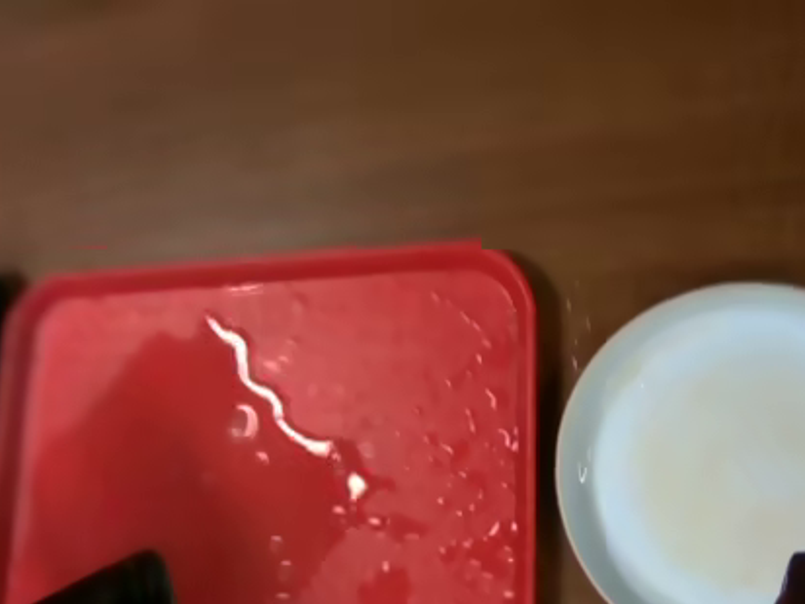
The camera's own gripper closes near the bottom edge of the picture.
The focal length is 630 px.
Question: For alignment with the top plate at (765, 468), would you move the gripper left or right?
Answer: Easy: right.

Question: How far apart sideways are the gripper tips and the tray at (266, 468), and in what direction, in cm?
Answer: Estimate: 13.6cm to the left.

Question: What forward advance puts the fingertips level with the top plate, in cm?
Answer: The top plate: 19.6cm.

Question: how far is the tray in front of gripper along the direction its pointing
[cm]
Answer: About 26.4cm.

